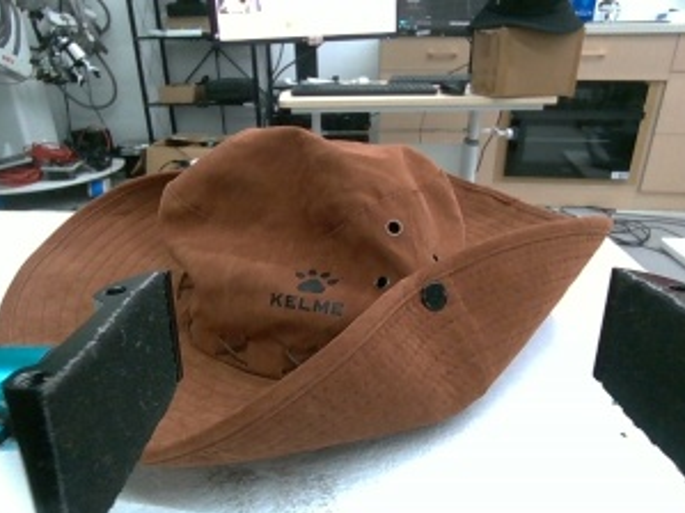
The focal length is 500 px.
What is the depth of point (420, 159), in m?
0.28
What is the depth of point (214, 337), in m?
0.25
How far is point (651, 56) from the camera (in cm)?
232.1
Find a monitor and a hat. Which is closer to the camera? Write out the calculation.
Monitor: at (243, 26), depth ≈ 166.9 cm
Hat: at (372, 278), depth ≈ 22.6 cm
Comparison: 22.6 < 166.9
Answer: hat
